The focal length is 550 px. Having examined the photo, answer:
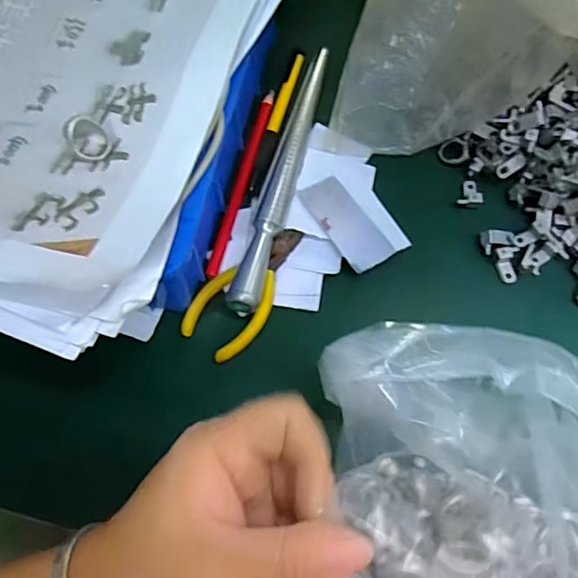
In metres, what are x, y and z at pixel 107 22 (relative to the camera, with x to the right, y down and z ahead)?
(-0.110, -0.162, 0.332)

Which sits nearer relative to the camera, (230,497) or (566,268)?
(230,497)

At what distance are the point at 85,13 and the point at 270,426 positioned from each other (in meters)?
0.280

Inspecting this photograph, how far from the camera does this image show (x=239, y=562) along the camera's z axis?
18.3 centimetres

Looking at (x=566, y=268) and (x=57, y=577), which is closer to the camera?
(x=57, y=577)

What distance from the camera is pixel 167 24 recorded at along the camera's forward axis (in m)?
0.329

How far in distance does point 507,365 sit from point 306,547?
0.550ft

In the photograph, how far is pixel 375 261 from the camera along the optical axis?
0.373 meters

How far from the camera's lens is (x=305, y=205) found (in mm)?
385

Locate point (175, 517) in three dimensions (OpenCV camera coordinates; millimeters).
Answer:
(-40, 80, 191)

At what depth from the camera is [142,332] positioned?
0.356m

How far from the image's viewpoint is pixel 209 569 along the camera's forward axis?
0.601ft

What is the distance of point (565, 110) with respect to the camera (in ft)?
1.253

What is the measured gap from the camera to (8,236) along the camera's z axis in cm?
26.1

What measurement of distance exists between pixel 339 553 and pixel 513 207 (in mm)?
295

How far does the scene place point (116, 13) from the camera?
0.336 metres

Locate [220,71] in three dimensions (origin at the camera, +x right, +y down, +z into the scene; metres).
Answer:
(-0.039, -0.122, 0.308)

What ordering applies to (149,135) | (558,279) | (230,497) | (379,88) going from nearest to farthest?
(230,497) → (149,135) → (558,279) → (379,88)

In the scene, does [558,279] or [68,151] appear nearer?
[68,151]

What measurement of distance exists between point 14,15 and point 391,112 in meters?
0.261

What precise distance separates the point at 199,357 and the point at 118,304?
0.099 meters

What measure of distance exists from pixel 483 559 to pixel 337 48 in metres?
0.390

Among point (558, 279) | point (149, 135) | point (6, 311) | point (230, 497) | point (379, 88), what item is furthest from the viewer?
point (379, 88)
